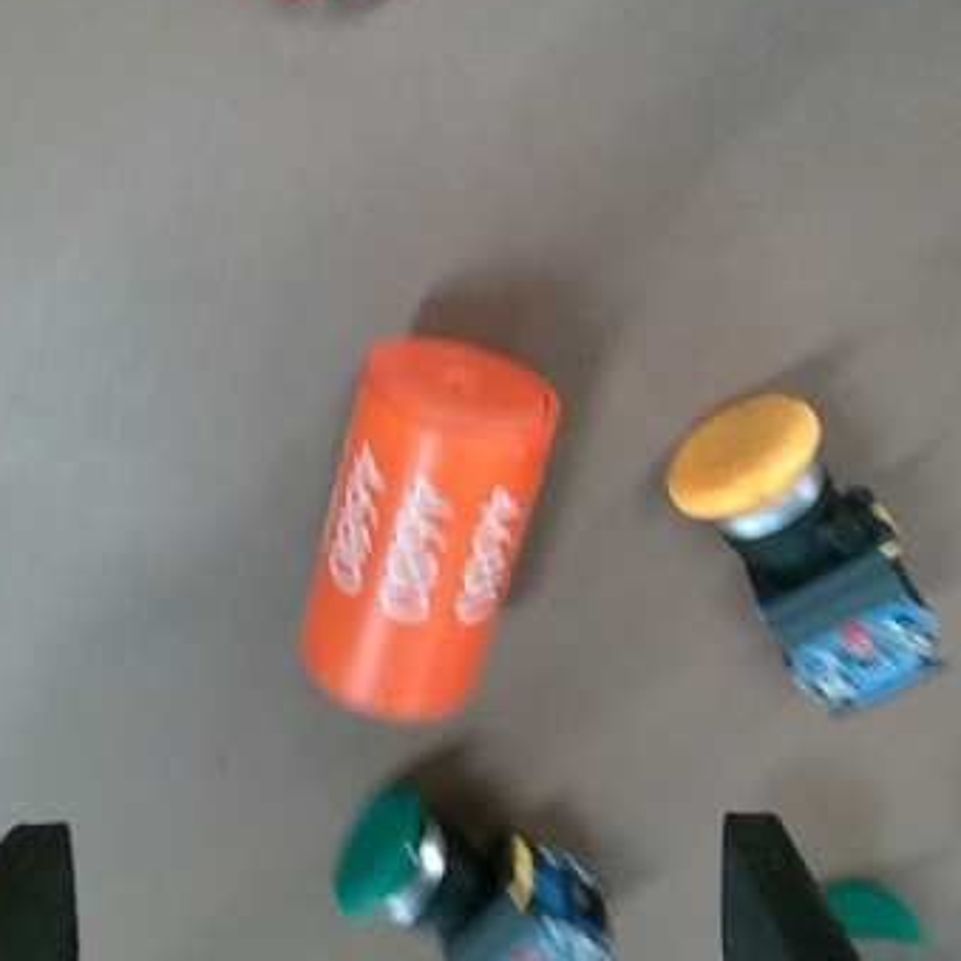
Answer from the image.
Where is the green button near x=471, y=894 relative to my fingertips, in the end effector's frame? Right 0.4 inches; down 3.3 inches; forward 5.6 inches.
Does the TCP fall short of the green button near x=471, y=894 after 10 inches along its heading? Nope.
